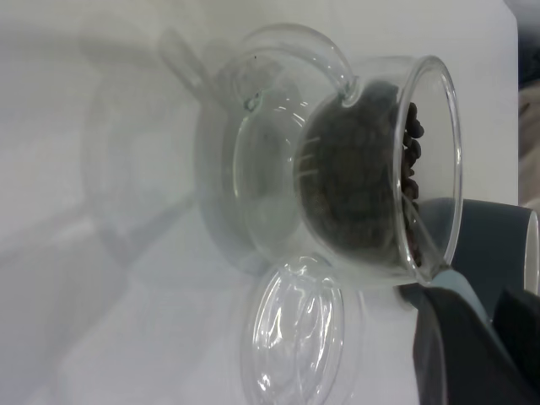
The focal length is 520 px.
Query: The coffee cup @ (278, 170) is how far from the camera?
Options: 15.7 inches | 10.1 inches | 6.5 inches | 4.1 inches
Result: 10.1 inches
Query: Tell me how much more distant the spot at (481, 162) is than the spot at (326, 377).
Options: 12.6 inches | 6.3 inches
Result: 12.6 inches
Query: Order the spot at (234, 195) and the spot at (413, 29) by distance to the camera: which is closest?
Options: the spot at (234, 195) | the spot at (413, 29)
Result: the spot at (234, 195)
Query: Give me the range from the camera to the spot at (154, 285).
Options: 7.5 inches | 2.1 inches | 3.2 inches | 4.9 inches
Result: 7.5 inches
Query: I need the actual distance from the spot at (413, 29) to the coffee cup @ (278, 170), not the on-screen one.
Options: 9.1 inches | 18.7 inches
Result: 9.1 inches
